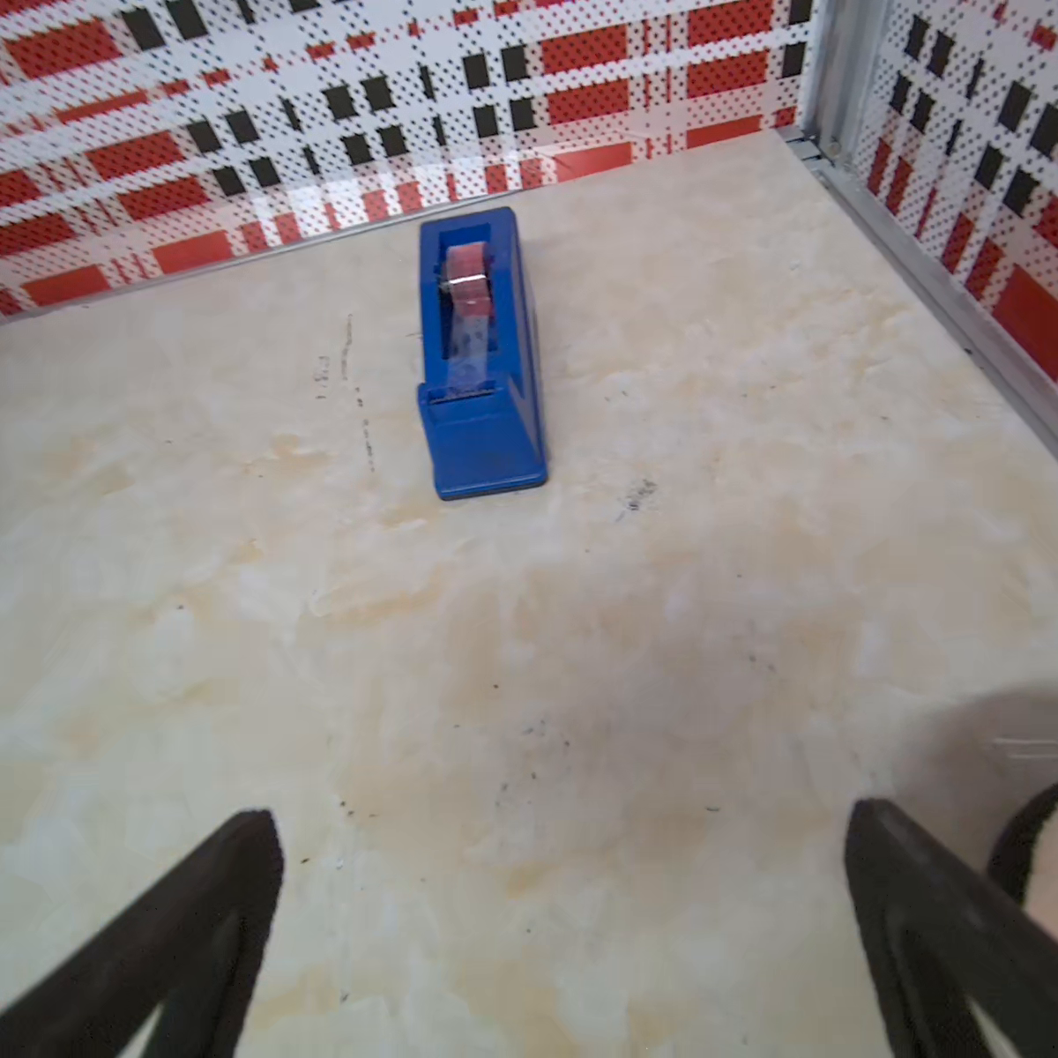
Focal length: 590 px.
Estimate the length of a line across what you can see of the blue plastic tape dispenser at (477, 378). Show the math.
True span ~ 15.5 cm
Edges: (464, 215), (487, 492)
Apparent span = sqrt((487 - 464)**2 + (492 - 215)**2) = 278 px
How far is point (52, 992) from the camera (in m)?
0.061
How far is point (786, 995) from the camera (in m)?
0.199
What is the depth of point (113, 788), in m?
0.266
